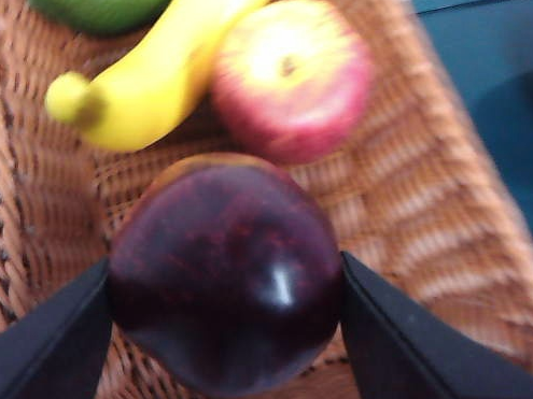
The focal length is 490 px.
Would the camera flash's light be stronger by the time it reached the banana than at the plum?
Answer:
No
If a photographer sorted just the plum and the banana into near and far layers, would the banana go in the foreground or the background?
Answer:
The background
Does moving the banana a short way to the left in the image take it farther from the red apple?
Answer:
Yes
